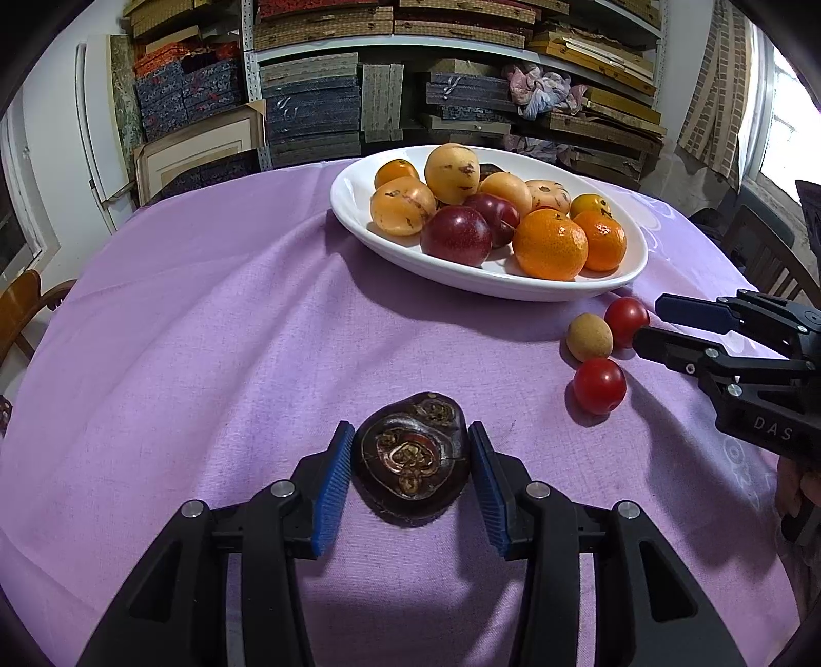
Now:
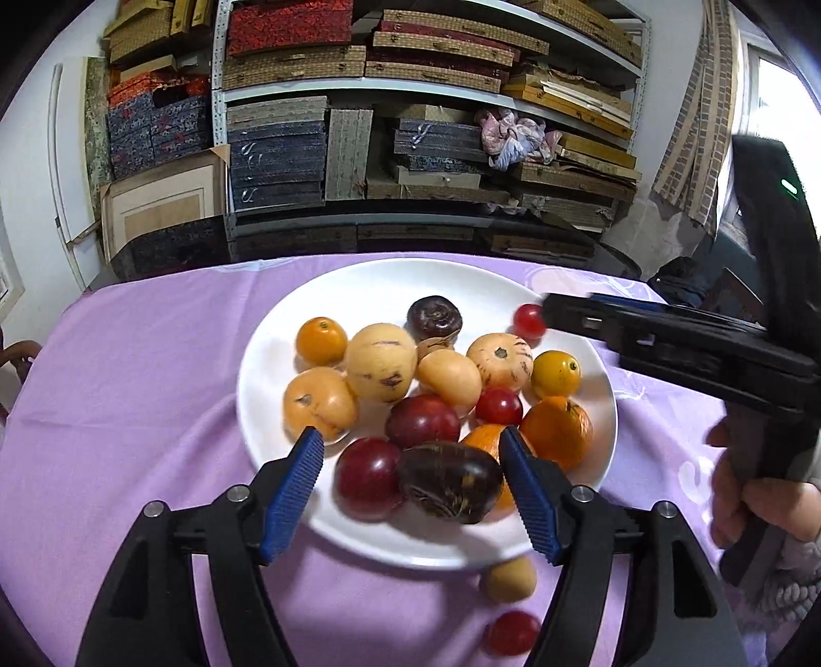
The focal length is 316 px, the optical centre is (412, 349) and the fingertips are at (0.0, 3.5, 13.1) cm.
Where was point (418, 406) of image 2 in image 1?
[486, 196]
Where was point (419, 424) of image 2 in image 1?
[489, 205]
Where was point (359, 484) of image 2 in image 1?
[449, 228]
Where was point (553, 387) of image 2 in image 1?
[589, 213]
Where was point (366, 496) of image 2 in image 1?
[455, 239]
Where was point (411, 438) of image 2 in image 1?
[485, 213]
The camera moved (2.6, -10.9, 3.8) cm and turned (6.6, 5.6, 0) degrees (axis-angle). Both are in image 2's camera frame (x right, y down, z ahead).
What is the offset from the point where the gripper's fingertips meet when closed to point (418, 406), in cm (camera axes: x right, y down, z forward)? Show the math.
In image 1: (486, 196)
Lens distortion: too large to triangulate
Estimated depth ≈ 16.2 cm
Right of the camera = (x − centre x) × depth ÷ focal length = (418 − 412) × 16.2 ÷ 316 = 0.3 cm
Down from the camera = (y − centre y) × depth ÷ focal length = (406 − 349) × 16.2 ÷ 316 = 2.9 cm
From the fingertips = (right, down, depth) − fingertips = (0.3, 2.9, 16.2) − (0.0, 3.5, 13.1) = (0.3, -0.6, 3.1) cm
Would the fingertips close on that exact spot? no
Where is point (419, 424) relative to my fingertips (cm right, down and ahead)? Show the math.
In image 1: (489, 205)
Lens distortion: too large to triangulate
Estimated depth ≈ 15.6 cm
Right of the camera = (x − centre x) × depth ÷ focal length = (419 − 412) × 15.6 ÷ 316 = 0.3 cm
Down from the camera = (y − centre y) × depth ÷ focal length = (424 − 349) × 15.6 ÷ 316 = 3.7 cm
From the fingertips = (right, down, depth) − fingertips = (0.3, 3.7, 15.6) − (0.0, 3.5, 13.1) = (0.3, 0.2, 2.5) cm
Would the fingertips close on that exact spot? no
